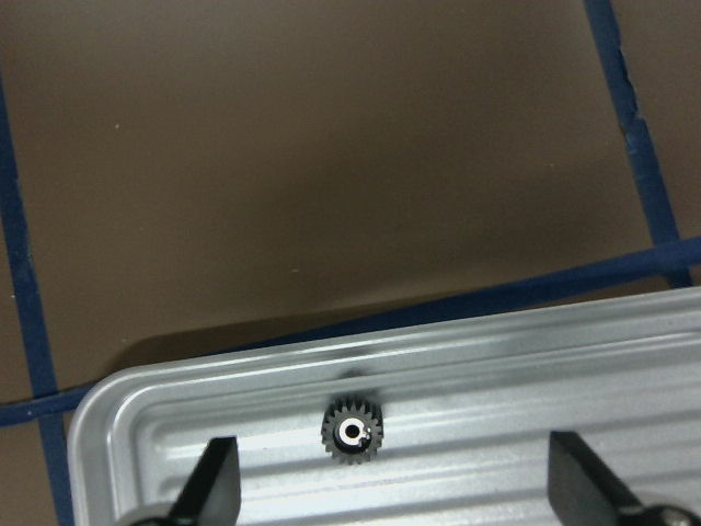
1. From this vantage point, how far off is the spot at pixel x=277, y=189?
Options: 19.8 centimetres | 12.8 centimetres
19.8 centimetres
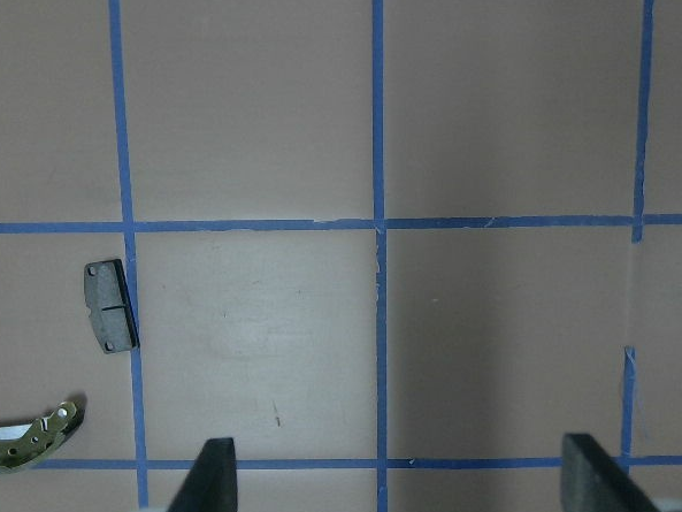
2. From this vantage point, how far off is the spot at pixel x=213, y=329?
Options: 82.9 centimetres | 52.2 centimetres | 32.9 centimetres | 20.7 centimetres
52.2 centimetres
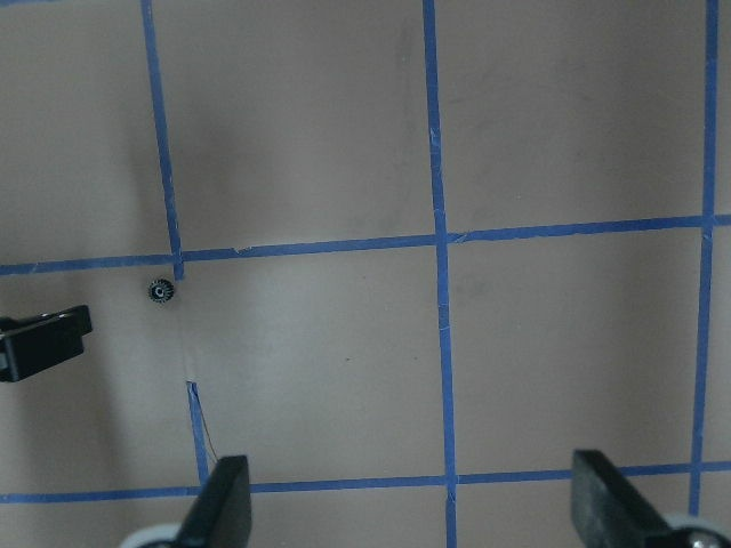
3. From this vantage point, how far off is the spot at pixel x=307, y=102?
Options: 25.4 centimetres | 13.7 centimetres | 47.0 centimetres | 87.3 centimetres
47.0 centimetres
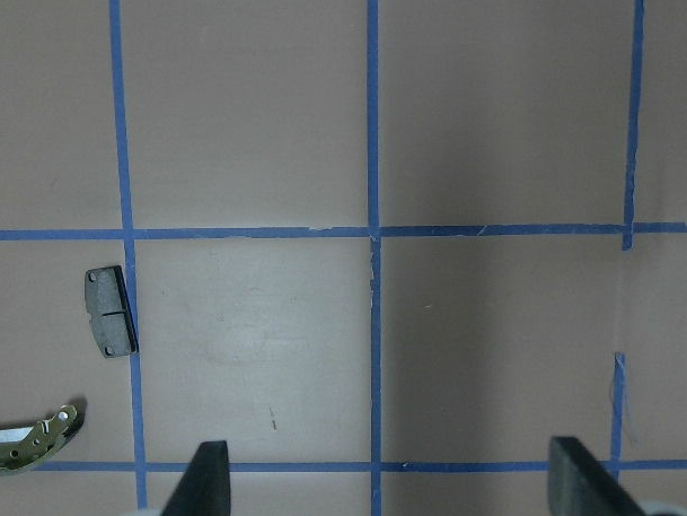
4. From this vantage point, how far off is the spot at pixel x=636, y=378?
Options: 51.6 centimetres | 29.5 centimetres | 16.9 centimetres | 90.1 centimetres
51.6 centimetres
